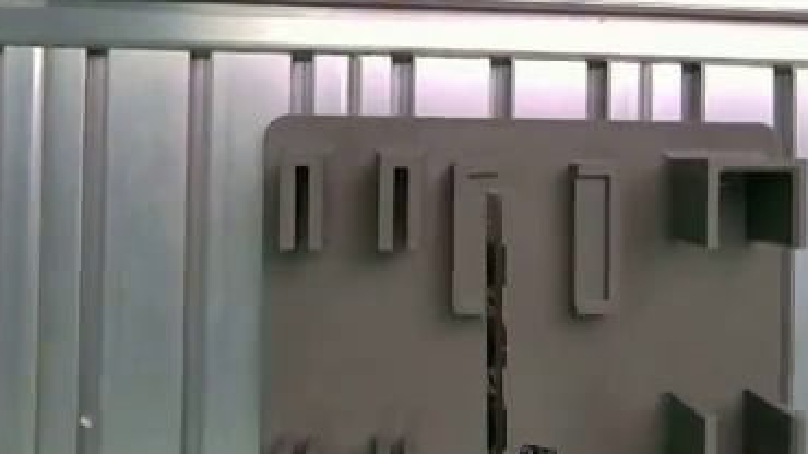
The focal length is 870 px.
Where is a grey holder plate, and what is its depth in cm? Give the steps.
Location: (647, 230)
Opposite edges: (262, 347), (784, 351)
Size in the image = √((784 - 262)² + (351 - 347)²) = 522 px
Physical size ≈ 20.9 cm
Distance from the camera = focal length · physical size / size in the image = 870 · 20.9 / 522 = 34.8 cm
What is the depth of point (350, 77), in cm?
34.5
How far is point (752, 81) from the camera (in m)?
0.359
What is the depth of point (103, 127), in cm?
33.7
